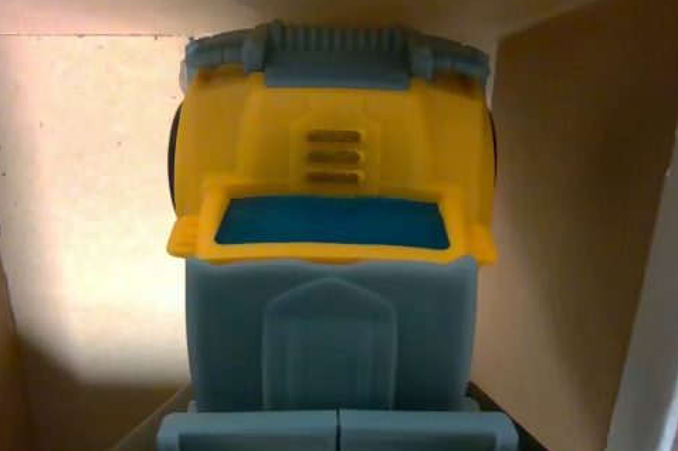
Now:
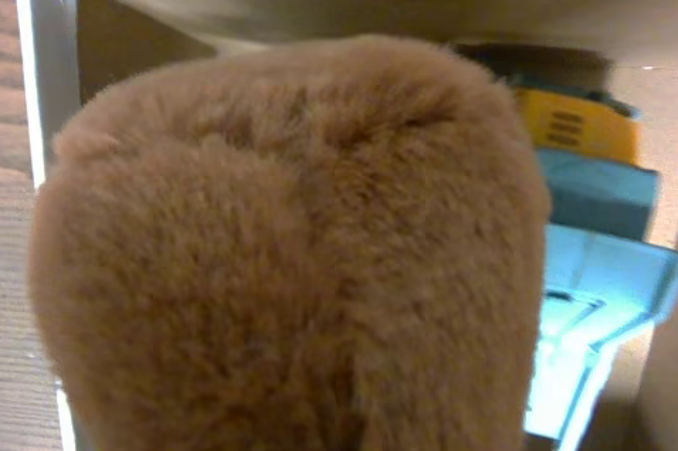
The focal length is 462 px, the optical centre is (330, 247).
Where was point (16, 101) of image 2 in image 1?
out of view
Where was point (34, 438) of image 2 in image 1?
out of view
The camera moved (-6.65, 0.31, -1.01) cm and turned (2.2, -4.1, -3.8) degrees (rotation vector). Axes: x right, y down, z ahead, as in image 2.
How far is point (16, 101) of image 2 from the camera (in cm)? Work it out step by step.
Match in image 1: out of view, so can't triangulate
Depth: about 18.7 cm
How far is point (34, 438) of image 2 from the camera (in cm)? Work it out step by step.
Match in image 1: out of view, so can't triangulate
Depth: about 23.0 cm
